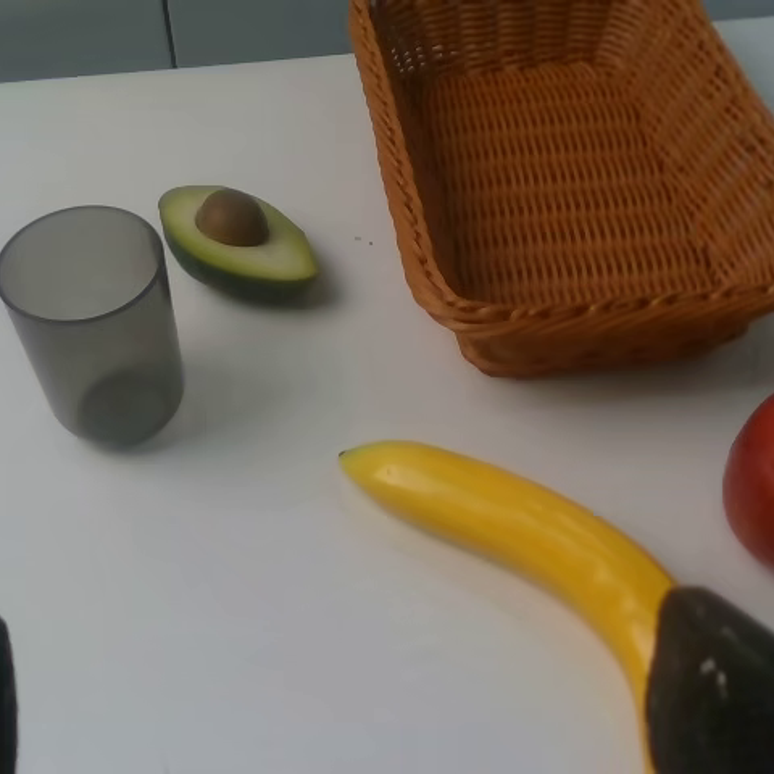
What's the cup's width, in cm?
6.4 cm
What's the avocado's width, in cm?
5.1 cm
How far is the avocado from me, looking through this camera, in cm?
It's roughly 49.5 cm from the lens.
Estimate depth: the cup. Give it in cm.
Roughly 38.1 cm.
